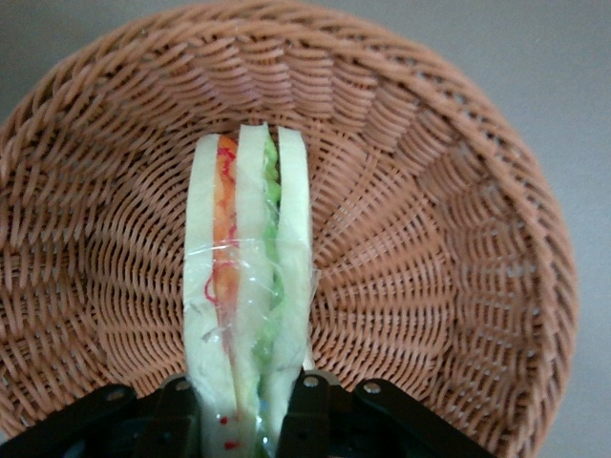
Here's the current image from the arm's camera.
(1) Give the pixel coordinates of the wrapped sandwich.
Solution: (250,287)
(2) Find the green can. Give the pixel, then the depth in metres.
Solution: I can't spot any green can.
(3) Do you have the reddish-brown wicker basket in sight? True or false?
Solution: true
